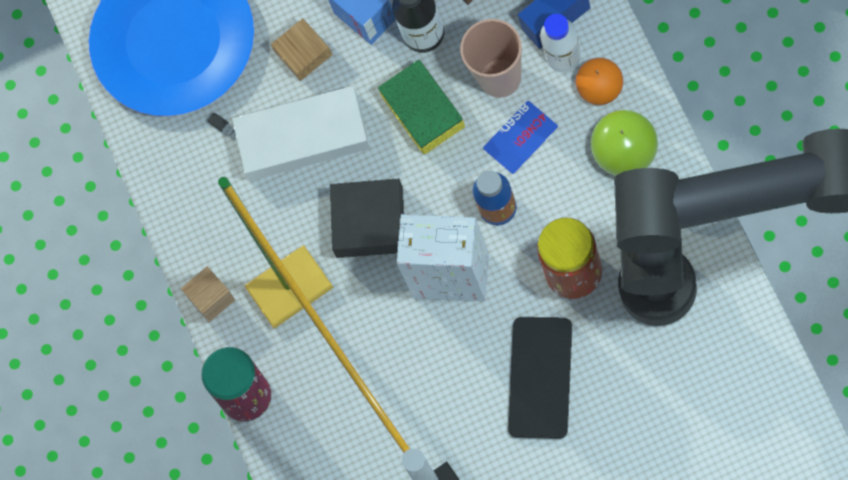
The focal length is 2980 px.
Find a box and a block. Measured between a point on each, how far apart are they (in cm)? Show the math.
Box: pixel (301, 133), depth ~ 376.3 cm
Block: pixel (301, 49), depth ~ 380.1 cm
Gap in the image plane ~ 10.9 cm
Depth gap = 380.1 - 376.3 = 3.8 cm
Straight-line distance = sqrt(gap in the image plane**2 + depth gap**2) = sqrt(10.9**2 + 3.8**2) = 11.5 cm
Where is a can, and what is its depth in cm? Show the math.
Location: (236, 384)
Edges: (215, 400), (258, 368)
Apparent size = sqrt((258 - 215)**2 + (400 - 368)**2) = 54 px
Physical size ~ 6.5 cm
Depth = focal length * physical size / apparent size = 2980 * 6.5 / 54 = 358.7 cm
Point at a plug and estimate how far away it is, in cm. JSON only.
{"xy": [220, 124], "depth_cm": 380.8}
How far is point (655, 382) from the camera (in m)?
3.643
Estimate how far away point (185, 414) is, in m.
4.687
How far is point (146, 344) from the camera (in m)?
4.729
